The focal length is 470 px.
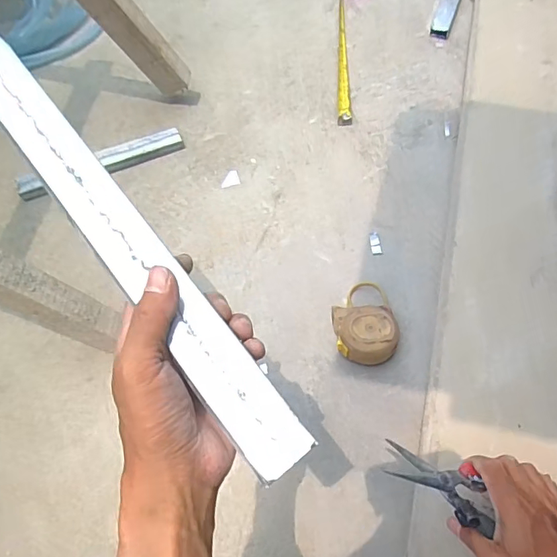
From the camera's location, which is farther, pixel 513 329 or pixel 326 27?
pixel 326 27

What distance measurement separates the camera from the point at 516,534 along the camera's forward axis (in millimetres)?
340

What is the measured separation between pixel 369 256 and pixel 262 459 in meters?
0.486

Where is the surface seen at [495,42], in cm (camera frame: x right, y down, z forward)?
(43.2, -46.3, 94.2)

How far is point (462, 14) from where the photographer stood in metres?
1.058

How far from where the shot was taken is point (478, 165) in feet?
2.448

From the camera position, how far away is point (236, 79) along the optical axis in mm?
951

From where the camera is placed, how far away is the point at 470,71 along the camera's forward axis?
2.963 feet

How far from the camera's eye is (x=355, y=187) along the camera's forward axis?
2.535ft

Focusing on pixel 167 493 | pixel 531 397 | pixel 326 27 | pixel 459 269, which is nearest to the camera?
pixel 167 493

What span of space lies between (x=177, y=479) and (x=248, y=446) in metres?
0.042

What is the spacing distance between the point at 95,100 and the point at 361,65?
0.507 m

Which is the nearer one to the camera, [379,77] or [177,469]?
[177,469]

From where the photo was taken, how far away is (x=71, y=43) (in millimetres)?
1057

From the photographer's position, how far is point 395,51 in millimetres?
989

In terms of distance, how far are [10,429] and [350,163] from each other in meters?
0.622

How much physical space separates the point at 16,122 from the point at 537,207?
65.9 centimetres

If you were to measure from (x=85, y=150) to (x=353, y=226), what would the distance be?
1.512 feet

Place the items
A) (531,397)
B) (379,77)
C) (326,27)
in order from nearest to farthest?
(531,397)
(379,77)
(326,27)

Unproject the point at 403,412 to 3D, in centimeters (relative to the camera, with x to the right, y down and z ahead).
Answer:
(15.3, 16.3, 54.3)

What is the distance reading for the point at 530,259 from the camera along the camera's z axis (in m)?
0.629

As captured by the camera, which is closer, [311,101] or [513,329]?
[513,329]

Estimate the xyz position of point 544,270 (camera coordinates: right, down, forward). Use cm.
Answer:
(36.9, -1.1, 62.1)
